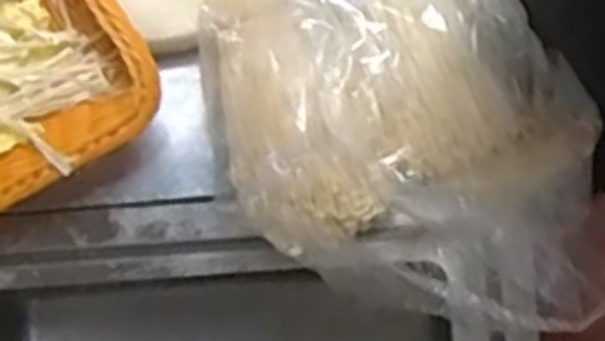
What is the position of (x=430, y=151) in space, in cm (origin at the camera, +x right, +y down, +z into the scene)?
(8.5, -1.3, 68.7)

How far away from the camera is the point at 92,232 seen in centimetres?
77.1

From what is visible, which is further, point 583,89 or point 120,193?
point 120,193

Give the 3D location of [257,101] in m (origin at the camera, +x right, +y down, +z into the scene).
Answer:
(-0.029, -0.045, 0.685)

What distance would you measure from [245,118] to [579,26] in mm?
244

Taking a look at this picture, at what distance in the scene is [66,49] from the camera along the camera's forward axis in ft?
2.27

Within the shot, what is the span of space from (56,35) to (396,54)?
0.23 m

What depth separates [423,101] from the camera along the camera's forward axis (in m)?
0.64

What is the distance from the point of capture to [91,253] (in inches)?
30.49

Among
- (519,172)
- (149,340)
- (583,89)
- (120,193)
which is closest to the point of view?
(583,89)

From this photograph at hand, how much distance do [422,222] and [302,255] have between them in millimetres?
90

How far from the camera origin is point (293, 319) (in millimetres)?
1029

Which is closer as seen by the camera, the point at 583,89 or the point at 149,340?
the point at 583,89

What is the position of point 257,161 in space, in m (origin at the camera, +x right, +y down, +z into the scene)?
(-0.029, -0.006, 0.691)

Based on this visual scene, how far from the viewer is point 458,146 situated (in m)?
0.69

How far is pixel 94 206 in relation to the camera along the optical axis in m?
0.77

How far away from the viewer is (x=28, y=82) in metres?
0.70

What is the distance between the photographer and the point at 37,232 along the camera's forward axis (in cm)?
77.2

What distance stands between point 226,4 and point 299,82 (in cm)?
7.2

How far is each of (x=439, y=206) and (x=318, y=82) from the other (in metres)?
0.15

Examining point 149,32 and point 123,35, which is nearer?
point 123,35

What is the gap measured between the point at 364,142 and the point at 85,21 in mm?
202

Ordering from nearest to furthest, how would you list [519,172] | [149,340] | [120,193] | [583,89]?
[583,89] < [519,172] < [120,193] < [149,340]
